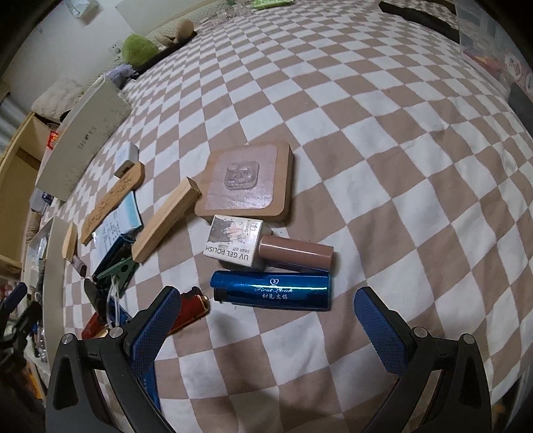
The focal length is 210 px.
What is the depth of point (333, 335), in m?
0.108
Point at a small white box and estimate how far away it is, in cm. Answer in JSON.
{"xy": [234, 238], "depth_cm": 13.2}
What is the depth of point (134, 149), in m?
0.235
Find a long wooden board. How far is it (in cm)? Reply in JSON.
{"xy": [134, 178], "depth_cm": 21.5}
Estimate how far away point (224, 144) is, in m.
0.189
